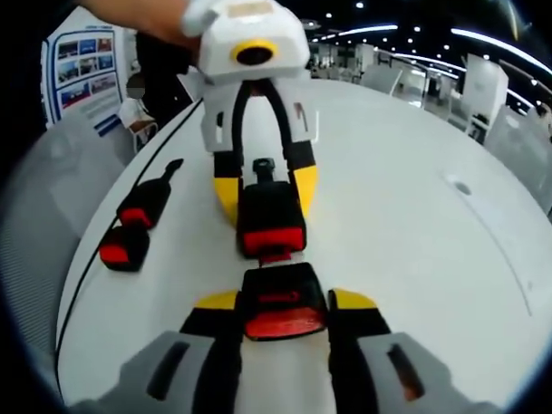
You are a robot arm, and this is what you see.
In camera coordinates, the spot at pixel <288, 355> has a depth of nine centimetres.
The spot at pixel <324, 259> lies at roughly fifteen centimetres from the camera.
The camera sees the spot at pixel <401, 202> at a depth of nineteen centimetres.
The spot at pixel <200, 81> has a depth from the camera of one hundred four centimetres.
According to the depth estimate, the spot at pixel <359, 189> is twenty-one centimetres from the camera.
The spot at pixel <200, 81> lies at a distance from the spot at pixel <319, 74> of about four hundred seventy-eight centimetres.
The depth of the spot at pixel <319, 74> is four hundred forty-one centimetres.
